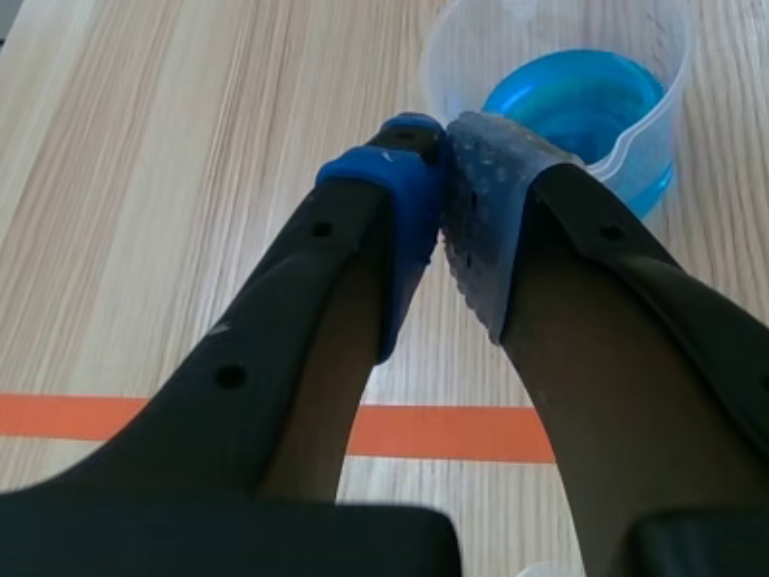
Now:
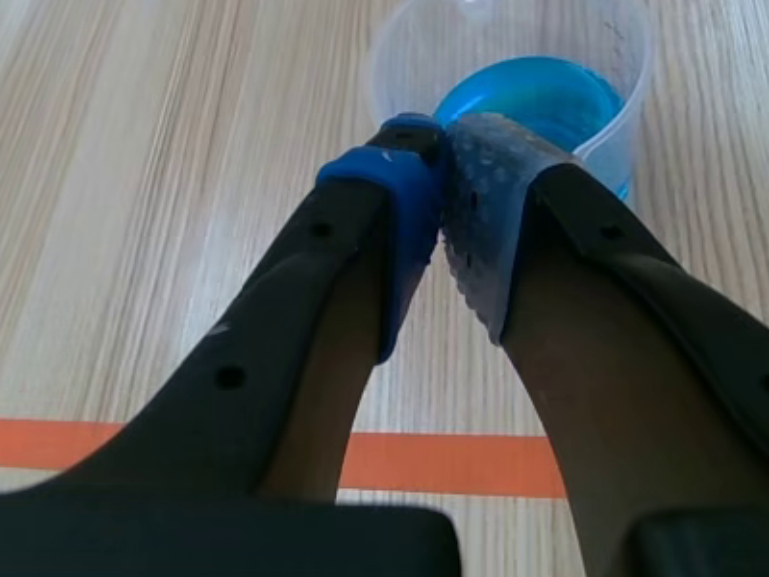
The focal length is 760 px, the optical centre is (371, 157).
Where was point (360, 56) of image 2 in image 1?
[410, 53]
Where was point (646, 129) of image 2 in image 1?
[689, 117]
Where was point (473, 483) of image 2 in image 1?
[530, 452]
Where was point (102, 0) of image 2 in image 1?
[161, 5]
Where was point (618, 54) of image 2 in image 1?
[660, 46]
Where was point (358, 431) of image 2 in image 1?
[416, 405]
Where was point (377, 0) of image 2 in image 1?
[425, 0]
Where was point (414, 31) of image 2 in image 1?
[465, 27]
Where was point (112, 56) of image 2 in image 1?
[172, 58]
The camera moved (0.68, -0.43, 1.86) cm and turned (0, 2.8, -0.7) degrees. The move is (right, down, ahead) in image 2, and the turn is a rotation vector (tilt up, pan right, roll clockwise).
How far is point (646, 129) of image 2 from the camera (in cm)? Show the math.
Same point in image 1: (689, 117)
Lens distortion: small
Corrected for the turn = (689, 117) rotated by (0, -2.8, 0.7) degrees = (647, 121)
Disparity in y = 121 - 129 = -8 px, too small to triangulate
Estimated depth: about 31.5 cm
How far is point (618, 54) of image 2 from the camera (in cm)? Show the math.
Same point in image 1: (660, 46)
Lens distortion: small
Corrected for the turn = (660, 46) rotated by (0, -2.8, 0.7) degrees = (620, 51)
Disparity in y = 51 - 54 = -3 px, too small to triangulate
Estimated depth: about 26.3 cm
